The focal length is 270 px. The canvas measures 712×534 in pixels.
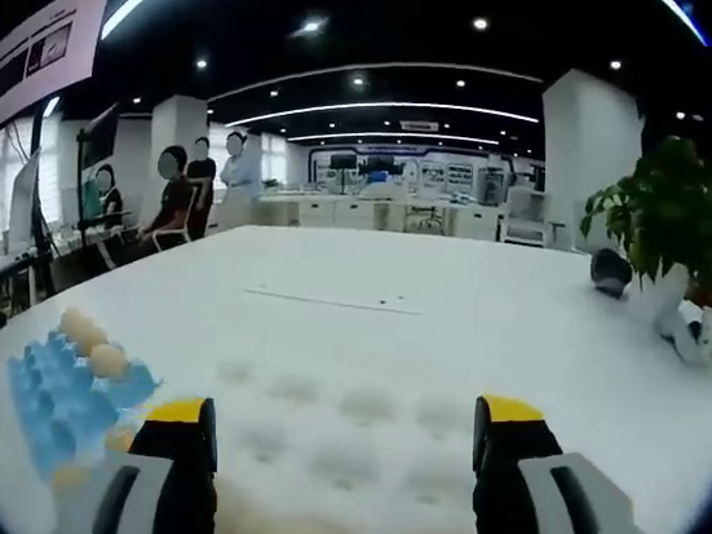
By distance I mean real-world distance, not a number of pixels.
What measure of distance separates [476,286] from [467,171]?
5.217m

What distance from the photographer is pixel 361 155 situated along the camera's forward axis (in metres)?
5.435

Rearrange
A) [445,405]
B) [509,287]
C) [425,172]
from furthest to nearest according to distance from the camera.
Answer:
[425,172]
[509,287]
[445,405]

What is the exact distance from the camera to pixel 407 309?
1.218ft

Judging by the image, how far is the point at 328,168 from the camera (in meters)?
5.630

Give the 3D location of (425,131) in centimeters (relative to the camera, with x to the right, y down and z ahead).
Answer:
(147.1, -282.5, 505.4)

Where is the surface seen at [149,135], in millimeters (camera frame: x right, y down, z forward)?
(-3795, -2502, 3533)

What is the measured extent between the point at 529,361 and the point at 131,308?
1.855 ft

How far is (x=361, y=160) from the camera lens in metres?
5.349

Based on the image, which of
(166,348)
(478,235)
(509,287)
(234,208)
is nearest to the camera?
(166,348)

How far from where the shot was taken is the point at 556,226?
2.237 metres

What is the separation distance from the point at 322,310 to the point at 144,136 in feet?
17.955

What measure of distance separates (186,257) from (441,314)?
0.622 metres

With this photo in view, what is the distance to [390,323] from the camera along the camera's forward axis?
331 mm

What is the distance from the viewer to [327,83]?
3854 millimetres

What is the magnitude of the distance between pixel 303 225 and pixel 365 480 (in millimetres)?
2762

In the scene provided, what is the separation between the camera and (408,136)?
5.159m

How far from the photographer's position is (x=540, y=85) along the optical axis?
2674mm

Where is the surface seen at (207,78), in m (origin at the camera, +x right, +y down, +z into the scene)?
(-2.305, -3.030, 3.072)

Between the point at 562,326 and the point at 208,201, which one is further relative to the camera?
the point at 208,201

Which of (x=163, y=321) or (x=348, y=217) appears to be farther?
(x=348, y=217)

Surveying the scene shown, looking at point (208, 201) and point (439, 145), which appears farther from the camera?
point (439, 145)

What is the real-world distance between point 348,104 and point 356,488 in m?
5.478
